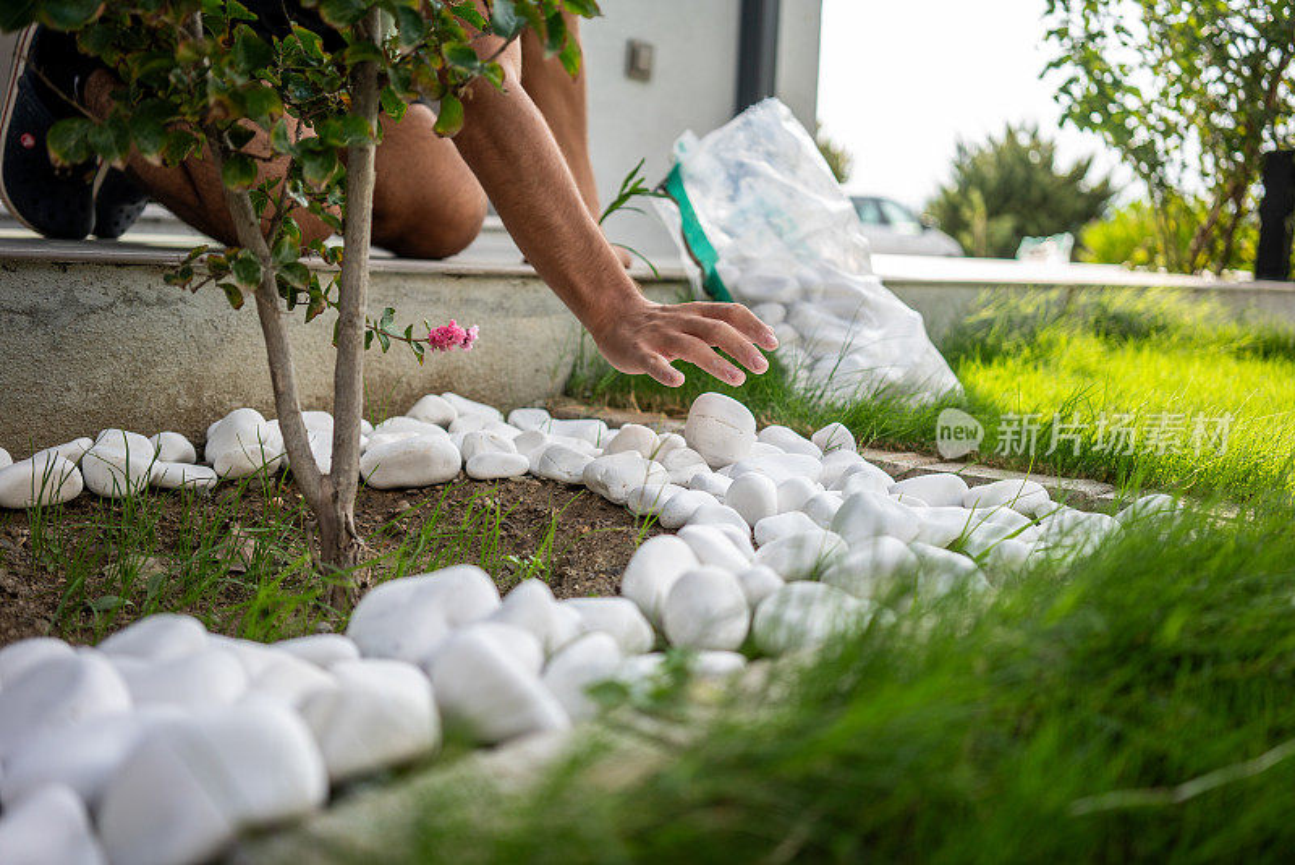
distance camera to the white plastic bag	2.36 metres
nearer to lens (pixel <883, 744> / pixel <714, 605>)	Pixel <883, 744>
farther object (pixel <568, 216> | pixel <161, 44>)	Pixel <568, 216>
the tree trunk near <353, 331> observed depth	1.37 metres
the white plastic bag near <795, 258> to pixel <161, 44> dist	1.21 metres
